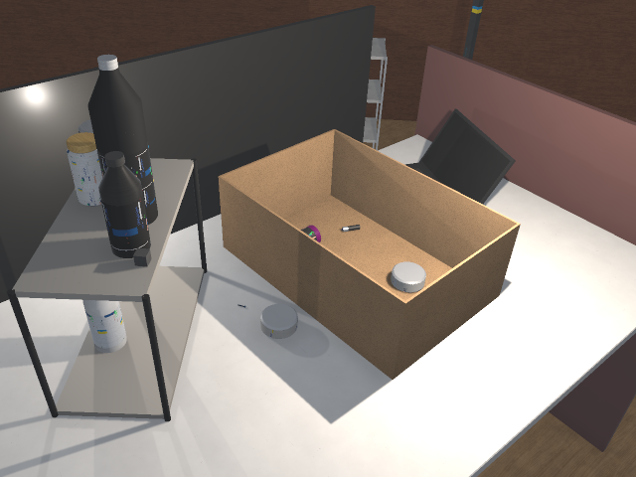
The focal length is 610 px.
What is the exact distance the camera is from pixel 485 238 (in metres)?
1.458

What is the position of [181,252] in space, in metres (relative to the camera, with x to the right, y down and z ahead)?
(-0.360, 0.038, 1.592)

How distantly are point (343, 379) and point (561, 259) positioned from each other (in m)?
0.736

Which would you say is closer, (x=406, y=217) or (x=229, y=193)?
(x=229, y=193)

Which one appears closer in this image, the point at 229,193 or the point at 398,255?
the point at 229,193

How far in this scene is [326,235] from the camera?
65.92 inches

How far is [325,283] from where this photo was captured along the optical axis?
1324 millimetres

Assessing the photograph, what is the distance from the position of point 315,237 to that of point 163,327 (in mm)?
462

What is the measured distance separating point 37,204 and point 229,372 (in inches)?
31.46

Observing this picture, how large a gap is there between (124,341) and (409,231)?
0.784m

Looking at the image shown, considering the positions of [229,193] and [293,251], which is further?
[229,193]

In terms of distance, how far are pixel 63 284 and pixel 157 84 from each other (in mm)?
895

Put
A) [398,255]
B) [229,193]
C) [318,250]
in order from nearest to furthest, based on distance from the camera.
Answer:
[318,250], [229,193], [398,255]

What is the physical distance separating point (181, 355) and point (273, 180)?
55.3 cm

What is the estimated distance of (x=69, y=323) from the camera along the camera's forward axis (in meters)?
1.374

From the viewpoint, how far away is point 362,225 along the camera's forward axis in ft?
5.638

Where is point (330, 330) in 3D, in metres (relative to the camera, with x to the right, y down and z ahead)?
(0.028, 0.210, 1.385)

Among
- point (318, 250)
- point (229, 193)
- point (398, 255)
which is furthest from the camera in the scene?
point (398, 255)

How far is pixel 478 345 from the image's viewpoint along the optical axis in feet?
4.493

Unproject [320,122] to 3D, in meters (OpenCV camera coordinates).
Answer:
(0.009, -0.428, 2.244)

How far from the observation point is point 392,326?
47.52 inches

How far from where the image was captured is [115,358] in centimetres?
128.1

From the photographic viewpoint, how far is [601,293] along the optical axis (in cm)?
152.7
